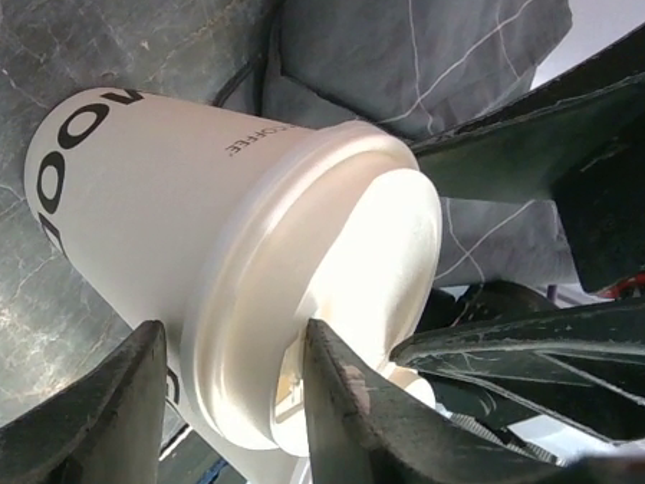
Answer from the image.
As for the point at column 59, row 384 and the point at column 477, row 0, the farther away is the point at column 477, row 0.
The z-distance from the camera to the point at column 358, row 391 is 10.0 cm.
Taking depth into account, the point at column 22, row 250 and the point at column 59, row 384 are 7.1 cm apart.
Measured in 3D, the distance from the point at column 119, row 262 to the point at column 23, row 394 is 12.1 cm.
